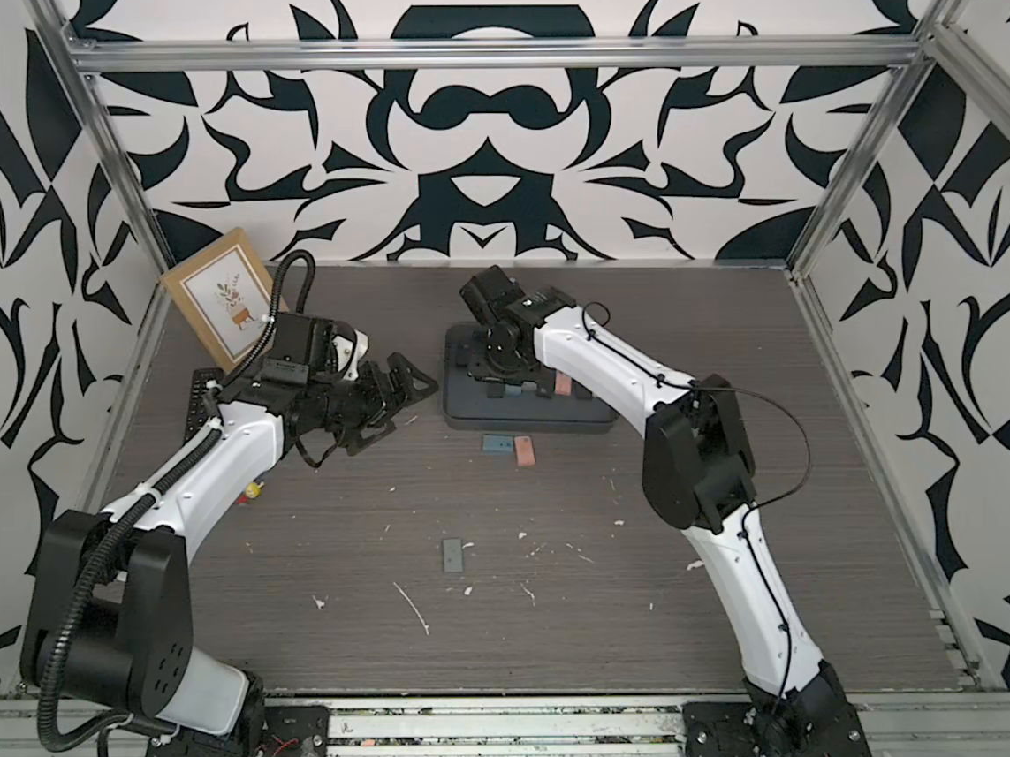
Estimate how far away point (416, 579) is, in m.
0.874
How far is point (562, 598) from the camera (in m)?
0.859
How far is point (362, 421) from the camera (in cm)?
77.5
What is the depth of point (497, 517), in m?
0.926
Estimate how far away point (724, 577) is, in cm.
64.6
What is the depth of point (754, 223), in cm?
120.5
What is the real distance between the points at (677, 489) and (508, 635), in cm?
34.8
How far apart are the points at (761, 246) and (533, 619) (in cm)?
80.8
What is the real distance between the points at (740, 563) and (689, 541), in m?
0.051
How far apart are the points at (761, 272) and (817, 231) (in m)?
0.116
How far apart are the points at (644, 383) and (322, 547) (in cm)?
50.4
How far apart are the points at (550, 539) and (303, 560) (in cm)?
33.2
